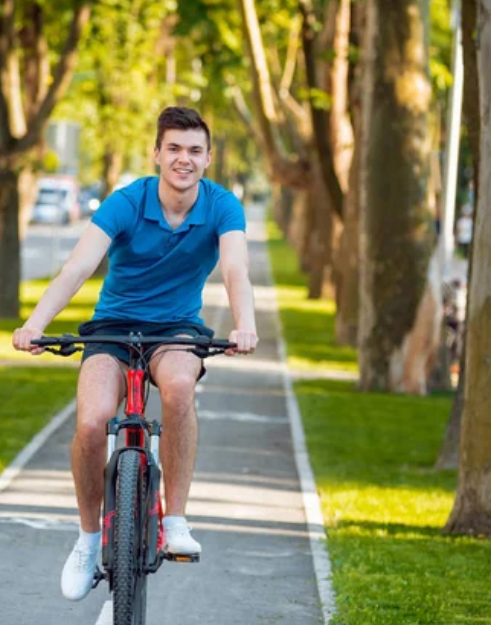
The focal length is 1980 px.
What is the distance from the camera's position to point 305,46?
30601 millimetres

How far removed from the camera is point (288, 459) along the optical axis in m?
15.1

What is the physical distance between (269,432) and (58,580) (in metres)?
7.90

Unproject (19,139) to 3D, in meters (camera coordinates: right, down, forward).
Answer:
(-3.46, -2.65, 30.22)

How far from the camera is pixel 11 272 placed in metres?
30.3

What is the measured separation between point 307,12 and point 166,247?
2313 centimetres

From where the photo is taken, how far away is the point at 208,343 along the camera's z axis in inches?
271

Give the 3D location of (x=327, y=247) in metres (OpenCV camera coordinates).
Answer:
(1.59, -1.27, 38.75)

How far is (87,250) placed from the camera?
7.05 m

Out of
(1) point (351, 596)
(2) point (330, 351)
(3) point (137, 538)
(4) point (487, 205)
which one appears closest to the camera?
(3) point (137, 538)

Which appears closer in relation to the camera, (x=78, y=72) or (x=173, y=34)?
(x=173, y=34)

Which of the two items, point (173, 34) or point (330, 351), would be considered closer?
point (330, 351)

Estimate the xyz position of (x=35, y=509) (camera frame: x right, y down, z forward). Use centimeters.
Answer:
(-121, 114, 1144)

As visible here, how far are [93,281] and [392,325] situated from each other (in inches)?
1124

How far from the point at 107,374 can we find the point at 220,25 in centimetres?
2880

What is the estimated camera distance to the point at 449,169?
34.7 m

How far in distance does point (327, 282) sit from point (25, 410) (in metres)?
24.0

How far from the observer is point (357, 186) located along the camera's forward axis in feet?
87.7

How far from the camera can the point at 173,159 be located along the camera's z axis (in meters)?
7.17

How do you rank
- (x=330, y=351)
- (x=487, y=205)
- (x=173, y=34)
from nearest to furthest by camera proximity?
(x=487, y=205) < (x=330, y=351) < (x=173, y=34)

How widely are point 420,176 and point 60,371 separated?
4803mm

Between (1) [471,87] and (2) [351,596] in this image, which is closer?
(2) [351,596]

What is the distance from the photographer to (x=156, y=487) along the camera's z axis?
7.00 metres
